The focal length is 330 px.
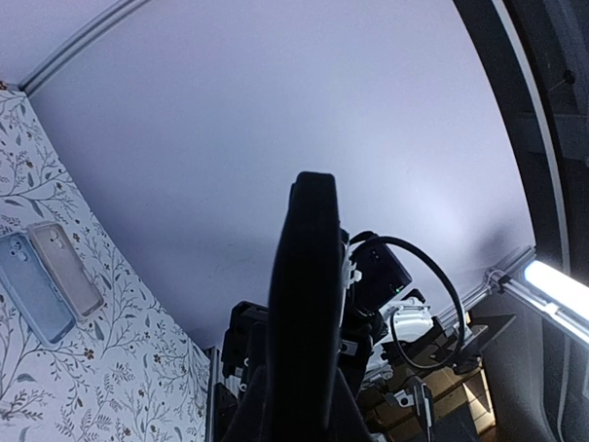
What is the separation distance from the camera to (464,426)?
3.59 metres

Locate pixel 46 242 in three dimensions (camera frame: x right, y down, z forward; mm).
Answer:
(-359, 34, 388)

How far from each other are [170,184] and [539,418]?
18.590 feet

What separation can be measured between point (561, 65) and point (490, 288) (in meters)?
1.90

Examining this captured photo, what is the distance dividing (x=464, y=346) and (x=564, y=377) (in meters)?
3.55

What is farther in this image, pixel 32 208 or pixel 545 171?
pixel 545 171

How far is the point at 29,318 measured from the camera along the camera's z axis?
11.43 inches

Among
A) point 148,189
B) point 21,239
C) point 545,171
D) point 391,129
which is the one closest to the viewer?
point 21,239

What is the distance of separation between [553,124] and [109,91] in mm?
2390

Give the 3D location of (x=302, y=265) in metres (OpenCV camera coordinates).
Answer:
(0.001, 0.008, 0.057)

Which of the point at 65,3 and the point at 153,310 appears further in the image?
the point at 153,310

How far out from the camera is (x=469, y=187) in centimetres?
74.5

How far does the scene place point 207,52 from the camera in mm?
570

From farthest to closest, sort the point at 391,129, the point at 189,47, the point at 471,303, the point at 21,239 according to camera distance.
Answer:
the point at 471,303
the point at 391,129
the point at 189,47
the point at 21,239

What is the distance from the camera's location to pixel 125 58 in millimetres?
544

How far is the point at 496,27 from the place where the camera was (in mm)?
1805

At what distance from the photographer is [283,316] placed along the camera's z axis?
2.13 inches

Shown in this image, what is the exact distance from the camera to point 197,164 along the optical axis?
2.050 ft

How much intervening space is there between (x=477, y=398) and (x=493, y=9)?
18.956 ft

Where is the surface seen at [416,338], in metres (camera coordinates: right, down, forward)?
(0.193, 0.187, 0.482)

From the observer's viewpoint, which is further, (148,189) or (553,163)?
(553,163)

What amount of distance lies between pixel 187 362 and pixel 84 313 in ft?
0.87

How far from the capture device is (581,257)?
2.06 metres
